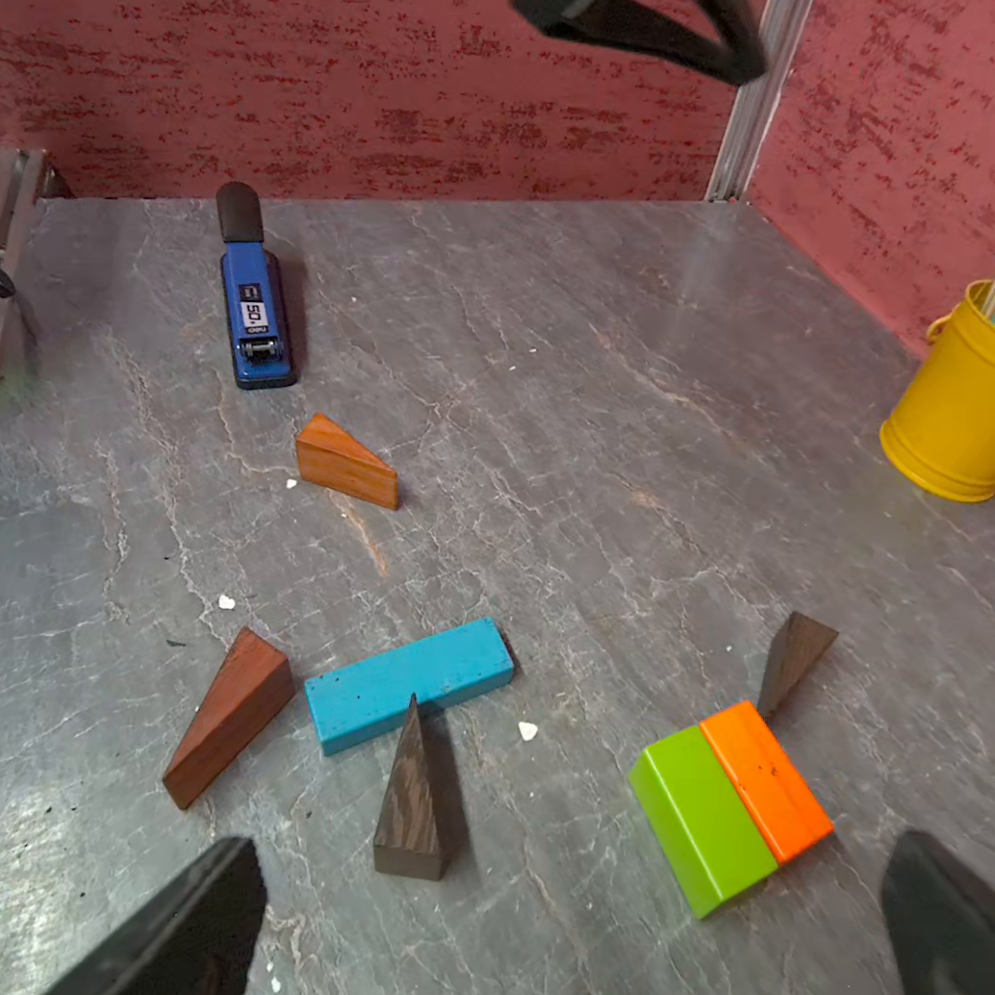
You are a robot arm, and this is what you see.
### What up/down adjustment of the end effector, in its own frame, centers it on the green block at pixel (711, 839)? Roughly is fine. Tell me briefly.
It's 14 centimeters down.

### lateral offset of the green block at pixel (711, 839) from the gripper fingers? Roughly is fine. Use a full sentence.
Measured left/right from the fingertips, the green block at pixel (711, 839) sits 6 centimeters right.

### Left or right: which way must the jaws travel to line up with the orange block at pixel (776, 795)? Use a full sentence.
Horizontally, the orange block at pixel (776, 795) is offset from the gripper to the right.

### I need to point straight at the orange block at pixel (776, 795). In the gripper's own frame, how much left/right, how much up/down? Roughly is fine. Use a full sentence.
It's 9 centimeters right and 13 centimeters down in the gripper's frame.

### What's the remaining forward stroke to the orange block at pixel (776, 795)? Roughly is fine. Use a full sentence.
Counting only the direction the gripper points, the orange block at pixel (776, 795) is ahead of the jaw tips by 13 centimeters.

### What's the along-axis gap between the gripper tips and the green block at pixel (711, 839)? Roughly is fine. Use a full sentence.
Along where the gripper points, the separation between its tips and the green block at pixel (711, 839) is 11 centimeters.

